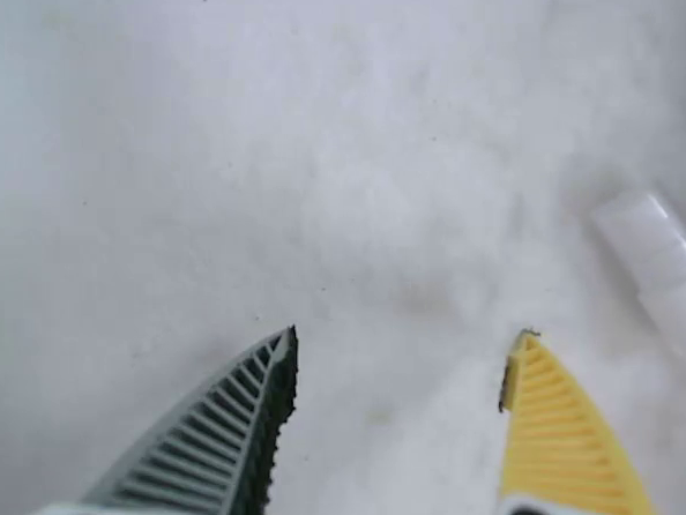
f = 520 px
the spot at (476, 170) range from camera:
14.9 centimetres.
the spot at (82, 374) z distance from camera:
15.0 centimetres.
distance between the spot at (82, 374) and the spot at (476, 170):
12.7 centimetres.
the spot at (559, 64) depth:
14.8 centimetres.
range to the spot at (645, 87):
14.6 centimetres.
